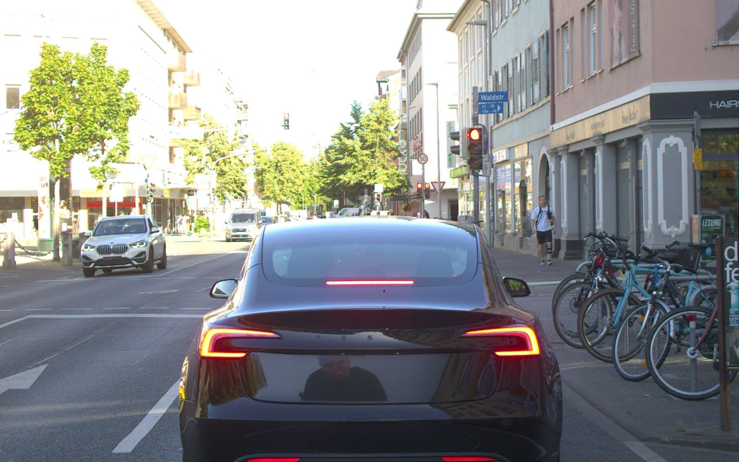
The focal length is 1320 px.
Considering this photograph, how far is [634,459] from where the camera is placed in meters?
7.97

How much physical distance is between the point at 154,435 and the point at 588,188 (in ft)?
96.4

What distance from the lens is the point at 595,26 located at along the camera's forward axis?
3504 centimetres

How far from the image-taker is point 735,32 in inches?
1054

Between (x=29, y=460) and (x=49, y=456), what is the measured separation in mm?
211

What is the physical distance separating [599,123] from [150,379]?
23747mm

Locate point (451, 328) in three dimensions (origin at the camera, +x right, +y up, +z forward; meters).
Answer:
(0.38, -0.45, 5.89)

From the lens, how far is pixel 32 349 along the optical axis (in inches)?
584

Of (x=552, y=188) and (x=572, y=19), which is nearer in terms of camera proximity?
(x=572, y=19)

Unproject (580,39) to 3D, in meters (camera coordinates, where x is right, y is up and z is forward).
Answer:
(6.14, 5.34, 37.98)

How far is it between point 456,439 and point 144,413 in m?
4.69

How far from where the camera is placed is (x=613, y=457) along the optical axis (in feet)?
26.3

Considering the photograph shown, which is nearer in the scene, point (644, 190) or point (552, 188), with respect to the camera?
point (644, 190)

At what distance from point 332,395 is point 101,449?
3.23m

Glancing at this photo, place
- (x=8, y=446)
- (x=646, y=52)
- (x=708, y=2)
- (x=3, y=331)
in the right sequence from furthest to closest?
(x=646, y=52), (x=708, y=2), (x=3, y=331), (x=8, y=446)

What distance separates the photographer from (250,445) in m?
5.63

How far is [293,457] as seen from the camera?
566cm

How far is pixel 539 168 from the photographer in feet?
151

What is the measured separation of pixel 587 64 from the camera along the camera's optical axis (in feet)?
118

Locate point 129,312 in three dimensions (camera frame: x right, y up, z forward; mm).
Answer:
(-3528, -1276, 19616)

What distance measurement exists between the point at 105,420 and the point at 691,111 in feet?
64.9

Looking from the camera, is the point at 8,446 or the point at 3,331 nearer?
the point at 8,446

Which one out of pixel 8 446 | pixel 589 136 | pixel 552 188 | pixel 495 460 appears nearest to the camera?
pixel 495 460
